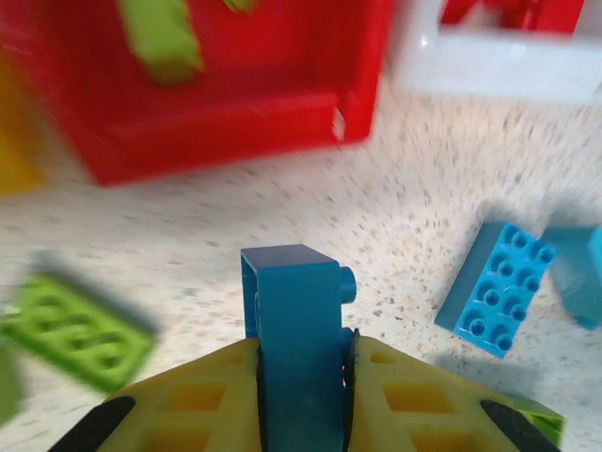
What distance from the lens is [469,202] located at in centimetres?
20.2

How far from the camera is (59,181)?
0.571 ft

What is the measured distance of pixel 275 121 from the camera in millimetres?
148

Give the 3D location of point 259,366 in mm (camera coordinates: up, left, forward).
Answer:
(-31, 9, 79)

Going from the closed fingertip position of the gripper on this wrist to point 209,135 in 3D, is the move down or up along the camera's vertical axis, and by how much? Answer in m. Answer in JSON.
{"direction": "up", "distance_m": 0.070}

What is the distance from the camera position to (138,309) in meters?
0.177

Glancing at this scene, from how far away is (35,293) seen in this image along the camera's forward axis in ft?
0.535

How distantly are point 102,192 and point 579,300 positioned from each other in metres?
0.253

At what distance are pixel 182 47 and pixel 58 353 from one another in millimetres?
146

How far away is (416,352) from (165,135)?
163 millimetres

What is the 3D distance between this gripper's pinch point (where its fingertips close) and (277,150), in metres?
0.094

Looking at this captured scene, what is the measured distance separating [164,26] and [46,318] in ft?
0.451

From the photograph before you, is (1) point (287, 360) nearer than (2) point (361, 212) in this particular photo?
Yes

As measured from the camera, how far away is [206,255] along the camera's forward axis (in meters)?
0.182

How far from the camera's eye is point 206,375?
0.070 m

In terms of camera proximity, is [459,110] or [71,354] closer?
[71,354]

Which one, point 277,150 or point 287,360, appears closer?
point 287,360

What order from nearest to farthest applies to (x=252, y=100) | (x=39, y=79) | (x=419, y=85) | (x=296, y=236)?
(x=39, y=79), (x=252, y=100), (x=419, y=85), (x=296, y=236)

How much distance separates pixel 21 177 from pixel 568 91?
0.245m

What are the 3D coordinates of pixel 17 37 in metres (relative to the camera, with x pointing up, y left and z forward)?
(0.054, 0.081, 0.104)

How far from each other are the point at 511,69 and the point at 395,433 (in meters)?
0.171

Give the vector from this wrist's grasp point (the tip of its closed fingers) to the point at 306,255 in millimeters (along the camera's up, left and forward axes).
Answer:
(26, 0, 2)

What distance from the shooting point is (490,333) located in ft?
0.592

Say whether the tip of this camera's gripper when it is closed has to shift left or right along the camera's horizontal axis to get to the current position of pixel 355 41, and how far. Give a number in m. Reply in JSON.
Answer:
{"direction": "right", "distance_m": 0.019}

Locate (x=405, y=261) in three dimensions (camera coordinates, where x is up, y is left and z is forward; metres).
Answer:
(-0.019, -0.056, 0.196)

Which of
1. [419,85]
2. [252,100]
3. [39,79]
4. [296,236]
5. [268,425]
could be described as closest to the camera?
[268,425]

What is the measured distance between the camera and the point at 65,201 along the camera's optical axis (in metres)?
0.174
